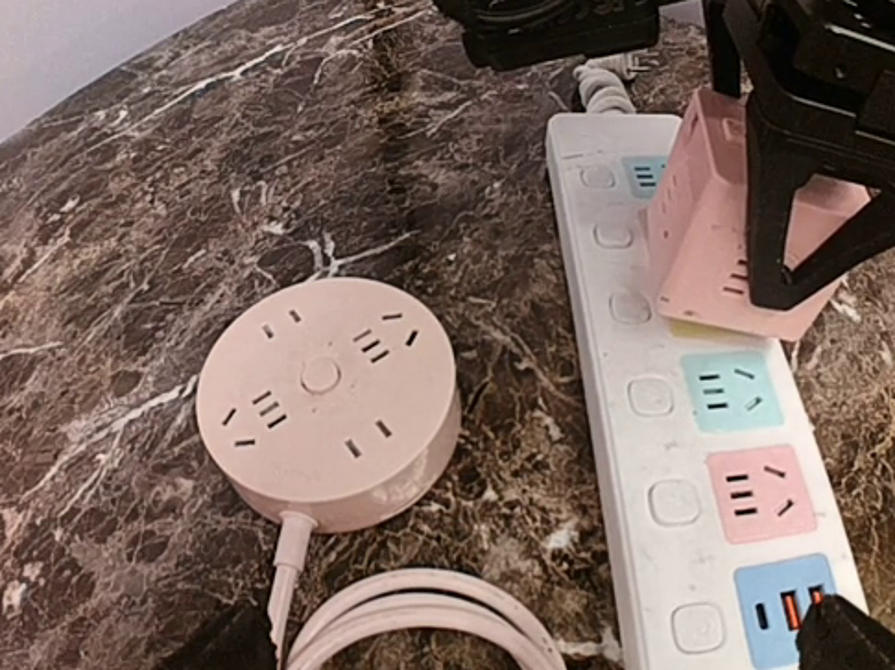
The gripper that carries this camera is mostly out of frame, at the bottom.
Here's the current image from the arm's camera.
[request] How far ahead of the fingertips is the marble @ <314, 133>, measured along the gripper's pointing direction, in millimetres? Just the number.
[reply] 327
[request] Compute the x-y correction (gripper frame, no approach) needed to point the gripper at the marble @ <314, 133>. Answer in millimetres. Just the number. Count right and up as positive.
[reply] (-142, 37)
